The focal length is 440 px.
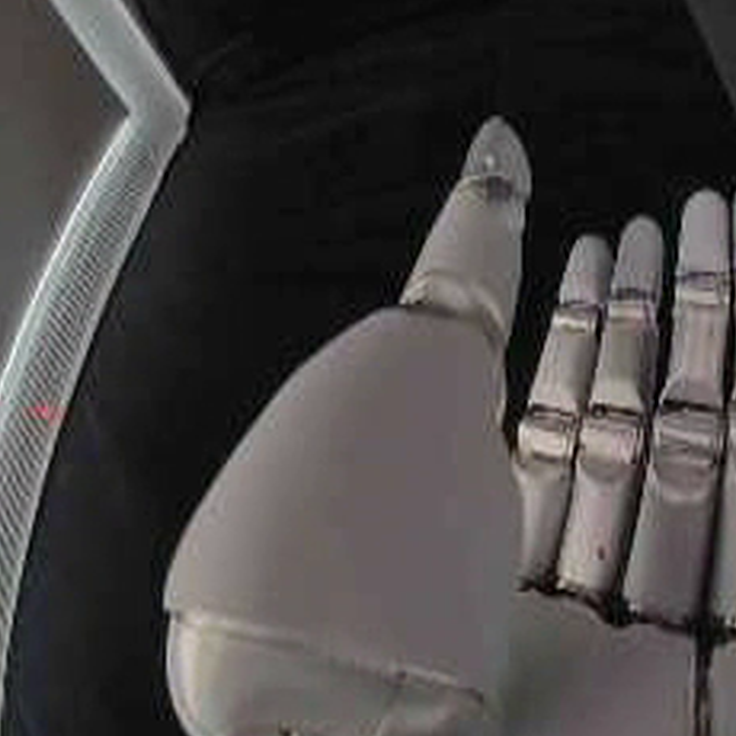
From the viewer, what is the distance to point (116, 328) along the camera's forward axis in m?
1.415

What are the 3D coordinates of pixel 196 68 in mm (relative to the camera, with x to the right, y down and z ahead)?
(-759, -974, 1615)

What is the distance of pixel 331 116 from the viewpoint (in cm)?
122.6

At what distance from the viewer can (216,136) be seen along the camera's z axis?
155.6 cm

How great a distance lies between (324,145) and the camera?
3.892 feet

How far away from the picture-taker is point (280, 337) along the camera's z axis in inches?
39.44

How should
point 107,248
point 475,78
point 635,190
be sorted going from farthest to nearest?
point 107,248 > point 475,78 > point 635,190

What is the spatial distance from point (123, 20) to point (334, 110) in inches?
39.11

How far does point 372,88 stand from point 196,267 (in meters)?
0.676

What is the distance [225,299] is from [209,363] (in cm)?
14.7

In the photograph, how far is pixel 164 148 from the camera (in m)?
1.640

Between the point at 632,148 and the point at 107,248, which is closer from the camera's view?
the point at 632,148

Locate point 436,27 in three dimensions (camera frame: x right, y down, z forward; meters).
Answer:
(0.179, -0.839, 1.162)

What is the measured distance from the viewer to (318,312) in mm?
970

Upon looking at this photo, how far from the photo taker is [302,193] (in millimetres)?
1150

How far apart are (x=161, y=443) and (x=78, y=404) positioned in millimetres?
564

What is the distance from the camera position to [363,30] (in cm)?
130.7

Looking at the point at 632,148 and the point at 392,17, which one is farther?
the point at 392,17

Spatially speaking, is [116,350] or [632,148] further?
[116,350]

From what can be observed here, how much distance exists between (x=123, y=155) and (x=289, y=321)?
1072mm

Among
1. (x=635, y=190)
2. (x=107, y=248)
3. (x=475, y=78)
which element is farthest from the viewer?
(x=107, y=248)

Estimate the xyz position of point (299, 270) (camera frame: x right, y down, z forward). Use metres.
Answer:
(-0.170, -0.187, 1.046)

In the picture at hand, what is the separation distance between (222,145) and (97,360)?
749mm
